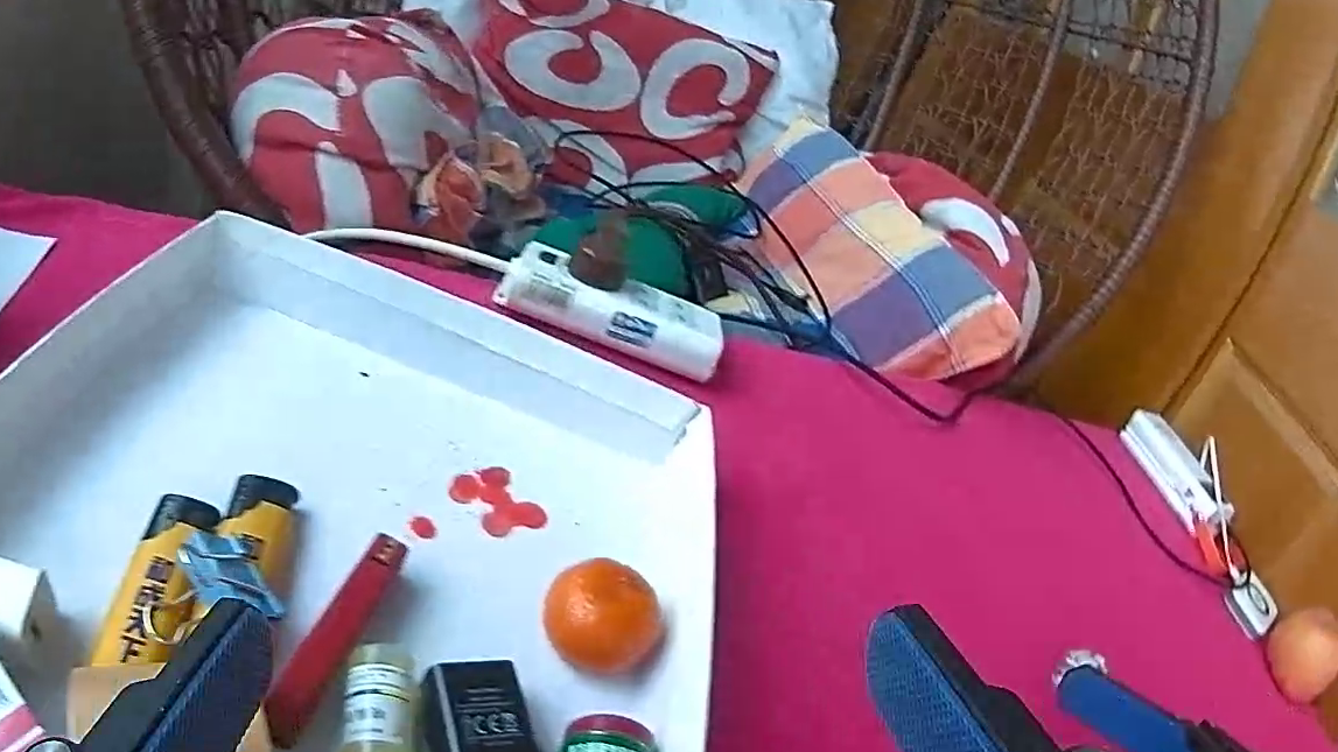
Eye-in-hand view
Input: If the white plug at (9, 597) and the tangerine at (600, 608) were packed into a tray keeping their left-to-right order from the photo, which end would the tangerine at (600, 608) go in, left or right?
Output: right
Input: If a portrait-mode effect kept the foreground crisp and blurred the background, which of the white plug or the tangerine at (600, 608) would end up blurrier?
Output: the tangerine
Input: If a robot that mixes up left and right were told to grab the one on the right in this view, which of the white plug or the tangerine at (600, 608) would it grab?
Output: the white plug
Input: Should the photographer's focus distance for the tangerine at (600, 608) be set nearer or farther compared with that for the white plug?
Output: farther
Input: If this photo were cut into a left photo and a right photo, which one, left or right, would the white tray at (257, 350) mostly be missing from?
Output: right
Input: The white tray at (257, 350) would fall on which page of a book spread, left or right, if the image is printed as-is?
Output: left
